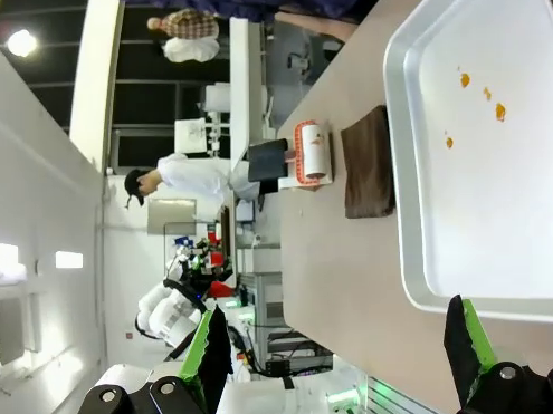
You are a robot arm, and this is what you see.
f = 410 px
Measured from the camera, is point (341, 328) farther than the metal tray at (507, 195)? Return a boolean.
True
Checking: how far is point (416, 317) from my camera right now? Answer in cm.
Roughly 50.1 cm.
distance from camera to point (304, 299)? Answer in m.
Roughly 0.999 m.
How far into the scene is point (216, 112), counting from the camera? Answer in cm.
Roughly 544.8 cm.
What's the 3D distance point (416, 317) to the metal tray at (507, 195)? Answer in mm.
Roughly 223 mm.
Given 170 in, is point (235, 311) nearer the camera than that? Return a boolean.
True
